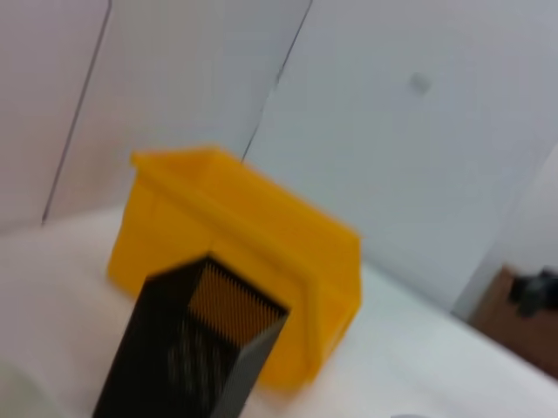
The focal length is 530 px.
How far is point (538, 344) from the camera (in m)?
2.218
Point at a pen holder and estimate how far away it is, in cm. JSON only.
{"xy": [187, 349], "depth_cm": 30.4}
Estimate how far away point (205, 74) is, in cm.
63.0
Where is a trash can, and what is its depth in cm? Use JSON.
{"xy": [254, 236], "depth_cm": 41.3}
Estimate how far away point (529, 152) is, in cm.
73.2
